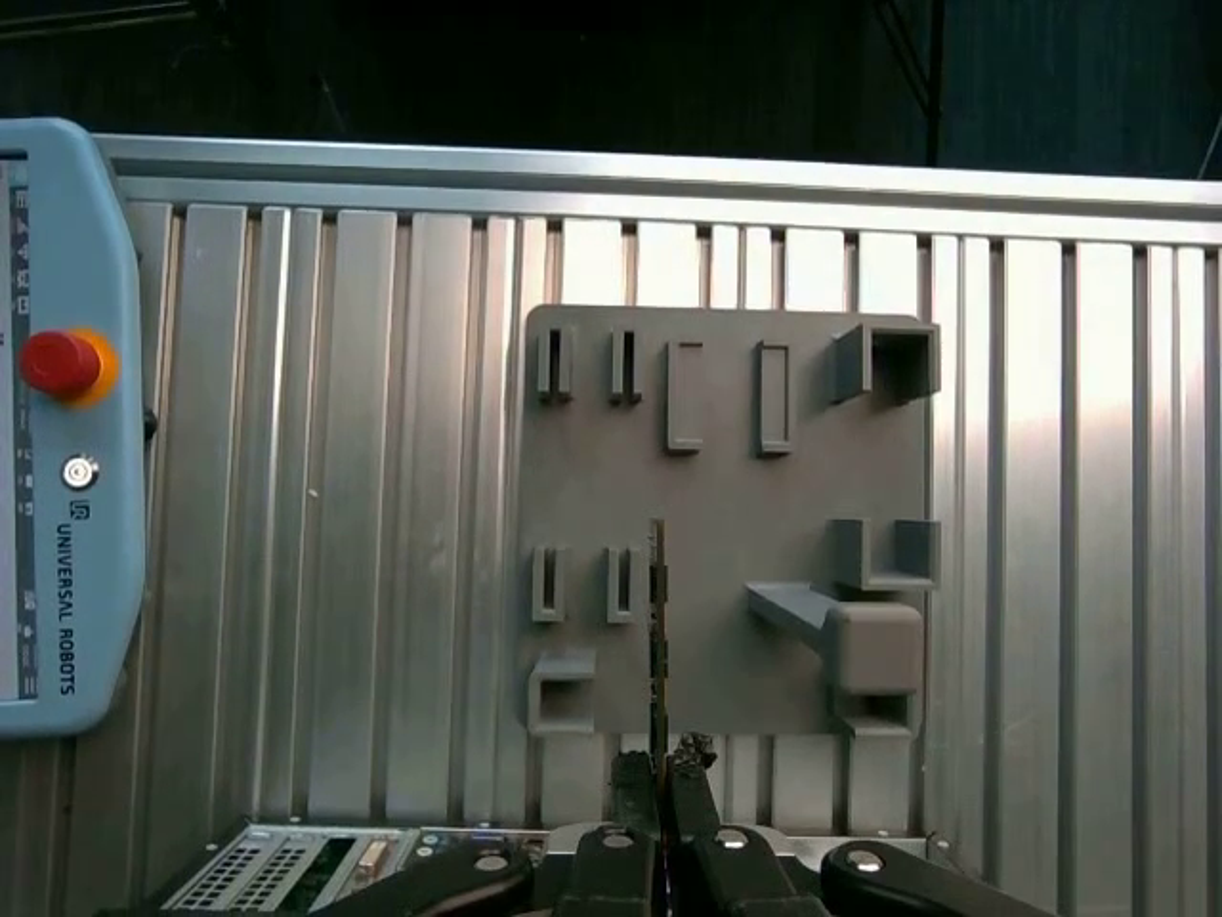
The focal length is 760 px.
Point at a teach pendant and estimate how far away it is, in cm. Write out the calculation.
Pixel: (60, 419)
Edges: (73, 123), (73, 732)
Span in the image = 732 - 123 = 609 px
Actual span ~ 28.6 cm
Distance = focal length * actual span / span in the image = 760 * 28.6 / 609 = 35.7 cm
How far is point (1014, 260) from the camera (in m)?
0.402
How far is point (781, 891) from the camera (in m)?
0.098
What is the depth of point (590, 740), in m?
0.381
